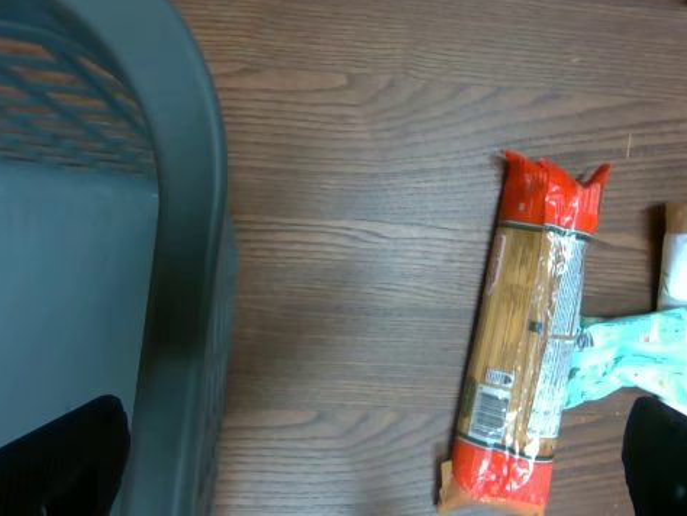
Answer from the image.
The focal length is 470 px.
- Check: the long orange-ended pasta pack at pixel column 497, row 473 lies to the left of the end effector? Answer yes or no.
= no
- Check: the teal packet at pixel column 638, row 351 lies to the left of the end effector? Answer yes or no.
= no
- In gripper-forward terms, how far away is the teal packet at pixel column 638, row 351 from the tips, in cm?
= 24.1
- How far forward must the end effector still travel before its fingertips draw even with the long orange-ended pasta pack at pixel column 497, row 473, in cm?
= 19.2
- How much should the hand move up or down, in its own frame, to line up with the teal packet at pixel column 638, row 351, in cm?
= 16.8 down
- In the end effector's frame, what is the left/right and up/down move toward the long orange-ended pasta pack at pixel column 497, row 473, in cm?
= 10.5 to the right; 25.1 down
